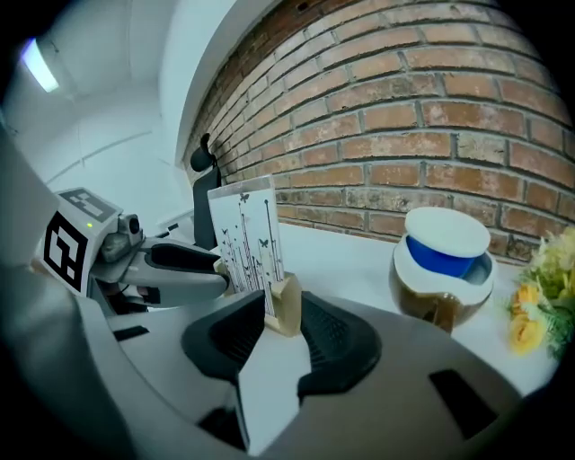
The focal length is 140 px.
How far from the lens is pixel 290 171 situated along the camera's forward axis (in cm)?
42.2

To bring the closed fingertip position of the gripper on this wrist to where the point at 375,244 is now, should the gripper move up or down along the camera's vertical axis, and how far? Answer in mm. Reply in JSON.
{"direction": "up", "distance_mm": 23}

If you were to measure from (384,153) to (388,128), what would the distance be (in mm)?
51

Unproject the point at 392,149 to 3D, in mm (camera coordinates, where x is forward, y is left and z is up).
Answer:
(211, -212, 157)

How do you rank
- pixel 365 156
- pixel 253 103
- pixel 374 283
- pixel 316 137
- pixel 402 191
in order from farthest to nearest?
pixel 253 103 > pixel 316 137 > pixel 365 156 > pixel 402 191 > pixel 374 283

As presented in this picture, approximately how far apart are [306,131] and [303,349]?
1.422ft

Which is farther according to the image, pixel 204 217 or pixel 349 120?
pixel 204 217

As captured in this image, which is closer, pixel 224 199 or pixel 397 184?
pixel 224 199

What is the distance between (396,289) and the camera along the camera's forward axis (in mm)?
95

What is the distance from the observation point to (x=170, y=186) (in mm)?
1662

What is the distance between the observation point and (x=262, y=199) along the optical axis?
0.101 m

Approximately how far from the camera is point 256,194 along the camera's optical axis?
10.3cm

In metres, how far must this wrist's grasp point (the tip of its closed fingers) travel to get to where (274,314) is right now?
0.039

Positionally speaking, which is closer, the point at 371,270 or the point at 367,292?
the point at 367,292

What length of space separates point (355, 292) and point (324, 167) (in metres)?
0.307

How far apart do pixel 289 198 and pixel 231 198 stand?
37.8cm

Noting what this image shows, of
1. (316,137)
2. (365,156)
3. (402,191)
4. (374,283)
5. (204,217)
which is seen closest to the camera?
(374,283)

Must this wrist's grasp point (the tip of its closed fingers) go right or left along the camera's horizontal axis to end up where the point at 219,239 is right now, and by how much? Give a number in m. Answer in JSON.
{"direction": "left", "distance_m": 0.069}

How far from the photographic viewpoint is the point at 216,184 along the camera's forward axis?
0.563 meters

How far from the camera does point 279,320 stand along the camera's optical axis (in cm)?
11.2

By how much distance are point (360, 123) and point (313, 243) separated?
0.908ft

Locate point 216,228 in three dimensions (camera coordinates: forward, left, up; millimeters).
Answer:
(141, 79, -2)

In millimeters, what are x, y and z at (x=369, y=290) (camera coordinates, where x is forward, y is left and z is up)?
(137, -97, -74)

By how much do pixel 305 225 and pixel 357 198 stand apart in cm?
21.1

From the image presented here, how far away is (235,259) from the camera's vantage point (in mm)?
135

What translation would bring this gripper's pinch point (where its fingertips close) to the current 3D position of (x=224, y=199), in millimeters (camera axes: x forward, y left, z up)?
(14, 52, 80)

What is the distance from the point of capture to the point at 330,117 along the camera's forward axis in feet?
0.861
